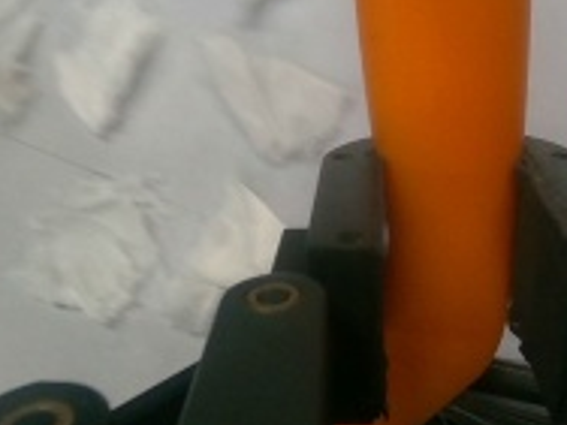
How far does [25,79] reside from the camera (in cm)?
27.9

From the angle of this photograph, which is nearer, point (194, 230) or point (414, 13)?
point (414, 13)

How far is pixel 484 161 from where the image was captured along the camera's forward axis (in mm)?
90

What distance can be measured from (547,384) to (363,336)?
0.083ft

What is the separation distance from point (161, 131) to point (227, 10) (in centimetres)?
5.1

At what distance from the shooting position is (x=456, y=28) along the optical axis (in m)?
0.08

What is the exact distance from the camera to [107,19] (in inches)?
10.26

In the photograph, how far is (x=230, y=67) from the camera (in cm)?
23.5

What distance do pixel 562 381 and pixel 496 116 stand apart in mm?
36

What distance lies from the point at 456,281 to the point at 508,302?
1.5 centimetres

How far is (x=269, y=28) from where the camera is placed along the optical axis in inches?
9.21

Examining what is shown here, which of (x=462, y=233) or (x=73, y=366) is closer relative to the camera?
(x=462, y=233)

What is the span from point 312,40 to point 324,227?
0.16 m

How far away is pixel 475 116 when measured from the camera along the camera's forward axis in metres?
0.09

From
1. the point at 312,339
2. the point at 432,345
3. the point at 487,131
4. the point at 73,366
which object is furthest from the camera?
the point at 73,366

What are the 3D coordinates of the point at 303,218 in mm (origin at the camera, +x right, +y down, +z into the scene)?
(7, 2, 211)

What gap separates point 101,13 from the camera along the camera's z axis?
0.865 ft

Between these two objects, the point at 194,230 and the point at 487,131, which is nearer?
the point at 487,131

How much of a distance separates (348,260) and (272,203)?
0.464 ft

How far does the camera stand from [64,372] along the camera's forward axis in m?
0.24

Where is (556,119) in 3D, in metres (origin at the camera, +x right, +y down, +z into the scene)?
(0.080, -0.027, 0.182)

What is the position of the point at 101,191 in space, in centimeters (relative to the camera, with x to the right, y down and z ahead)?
(-6.4, -0.8, 24.7)

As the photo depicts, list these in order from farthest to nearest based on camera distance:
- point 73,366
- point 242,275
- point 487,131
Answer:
1. point 73,366
2. point 242,275
3. point 487,131
